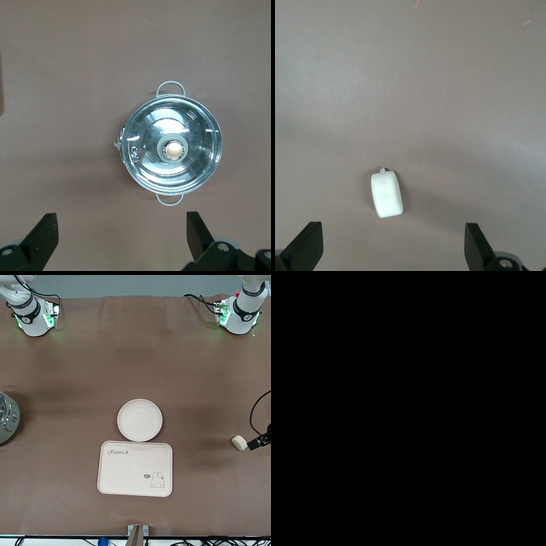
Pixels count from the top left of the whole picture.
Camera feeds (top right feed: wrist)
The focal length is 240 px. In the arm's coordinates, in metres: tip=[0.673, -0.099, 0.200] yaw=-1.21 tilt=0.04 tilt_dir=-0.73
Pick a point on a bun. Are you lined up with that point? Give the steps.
Bun: at (386, 193)
Going straight down, the gripper lands at: (397, 180)
Offset right in the picture ≈ -0.014 m
Offset up in the picture ≈ -0.015 m
Picture right, in the arm's axes = (cos(yaw), sin(yaw)) = (cos(-1.21), sin(-1.21)) = (0.353, -0.936)
Picture up, in the arm's axes = (-sin(yaw), cos(yaw)) = (0.936, 0.353)
Move = offset right × picture right + offset up × picture up = -0.014 × (0.353, -0.936) + (-0.015) × (0.936, 0.353) = (-0.019, 0.008) m
Target = tip + move = (0.673, -0.099) + (-0.019, 0.008) = (0.654, -0.091) m
Length of the move = √((-0.019)² + 0.008²) = 0.021 m
Lined up (within 0.02 m)? 0.021 ≥ 0.02, so no
